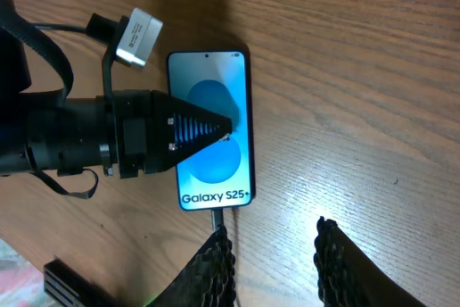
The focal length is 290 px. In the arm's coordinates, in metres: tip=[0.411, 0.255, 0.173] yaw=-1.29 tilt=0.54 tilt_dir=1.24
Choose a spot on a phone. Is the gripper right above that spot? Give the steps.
Phone: pixel (209, 74)
Where the gripper would land: (355, 161)
Gap right in the image: about -0.132 m
Gap up in the image: about 0.077 m
Image right, in the arm's axes = (cos(yaw), sin(yaw)) = (cos(-1.29), sin(-1.29)) = (0.277, -0.961)
Image up, in the arm's axes = (-sin(yaw), cos(yaw)) = (0.961, 0.277)
Move = gap right * image right + gap up * image up = -0.132 * (0.277, -0.961) + 0.077 * (0.961, 0.277) = (0.037, 0.148) m
Goal = tip + move = (0.411, 0.255) + (0.037, 0.148) = (0.448, 0.403) m
Distance to move = sqrt(0.037^2 + 0.148^2) = 0.153 m
Lined up (within 0.02 m)? 0.153 >= 0.02, so no
